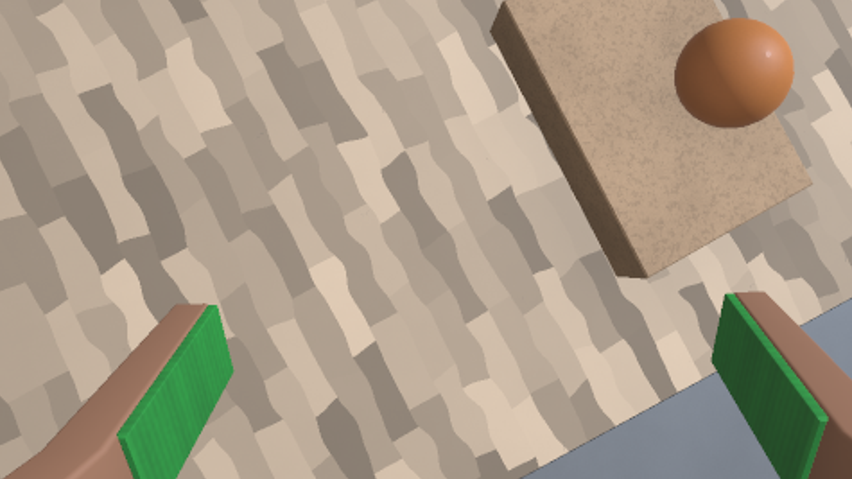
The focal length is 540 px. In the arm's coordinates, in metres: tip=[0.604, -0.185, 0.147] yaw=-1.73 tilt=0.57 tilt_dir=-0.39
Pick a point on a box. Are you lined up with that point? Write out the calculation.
Box: at (630, 112)
Where the gripper would land: (421, 285)
Error right in the image ≈ 0.087 m
Error up in the image ≈ 0.071 m
Image right, in the arm's axes = (cos(yaw), sin(yaw)) = (cos(-1.73), sin(-1.73)) = (-0.159, -0.987)
Image up, in the arm's axes = (-sin(yaw), cos(yaw)) = (0.987, -0.159)
Move = error right · image right + error up · image up = 0.087 · (-0.159, -0.987) + 0.071 · (0.987, -0.159) = (0.056, -0.097) m
Target = tip + move = (0.604, -0.185) + (0.056, -0.097) = (0.660, -0.282) m
Distance to move = √(0.056² + (-0.097)²) = 0.112 m
Lined up (within 0.02 m)? 0.112 ≥ 0.02, so no
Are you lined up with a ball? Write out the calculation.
Ball: at (734, 72)
Where the gripper would land: (421, 285)
Error right in the image ≈ 0.109 m
Error up in the image ≈ 0.075 m
Image right, in the arm's axes = (cos(yaw), sin(yaw)) = (cos(-1.73), sin(-1.73)) = (-0.159, -0.987)
Image up, in the arm's axes = (-sin(yaw), cos(yaw)) = (0.987, -0.159)
Move = error right · image right + error up · image up = 0.109 · (-0.159, -0.987) + 0.075 · (0.987, -0.159) = (0.057, -0.120) m
Target = tip + move = (0.604, -0.185) + (0.057, -0.120) = (0.661, -0.305) m
Distance to move = √(0.057² + (-0.120)²) = 0.133 m
Lined up (within 0.02 m)? 0.133 ≥ 0.02, so no
